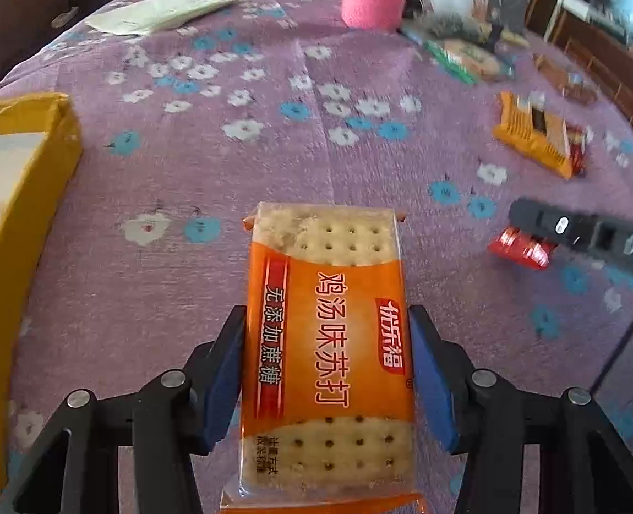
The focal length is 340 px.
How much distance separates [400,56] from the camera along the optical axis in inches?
11.36

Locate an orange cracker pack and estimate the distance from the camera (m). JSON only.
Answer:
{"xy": [326, 349], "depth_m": 0.102}

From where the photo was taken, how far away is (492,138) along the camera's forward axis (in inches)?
9.50

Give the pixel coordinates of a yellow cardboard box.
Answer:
(31, 206)

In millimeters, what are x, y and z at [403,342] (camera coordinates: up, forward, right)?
(-28, 105, 28)

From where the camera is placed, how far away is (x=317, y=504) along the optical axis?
0.078m

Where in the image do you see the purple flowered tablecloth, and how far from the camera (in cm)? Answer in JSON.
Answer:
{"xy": [213, 173], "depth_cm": 18.9}

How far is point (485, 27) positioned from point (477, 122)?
22.4 centimetres

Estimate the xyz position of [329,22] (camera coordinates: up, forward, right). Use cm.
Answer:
(28.7, 34.6, 1.5)

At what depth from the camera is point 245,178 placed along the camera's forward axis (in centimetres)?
19.0

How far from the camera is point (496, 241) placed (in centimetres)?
16.9

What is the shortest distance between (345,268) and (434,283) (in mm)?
70

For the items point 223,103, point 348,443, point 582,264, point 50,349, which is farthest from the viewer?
point 223,103

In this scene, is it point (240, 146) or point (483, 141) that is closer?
point (240, 146)

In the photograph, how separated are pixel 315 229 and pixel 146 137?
0.156 metres

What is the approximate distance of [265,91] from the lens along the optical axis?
0.238m

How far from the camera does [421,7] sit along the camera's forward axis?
1.209 feet

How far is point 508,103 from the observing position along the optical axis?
250 millimetres

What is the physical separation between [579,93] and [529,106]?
0.167m

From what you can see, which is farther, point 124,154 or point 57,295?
point 124,154
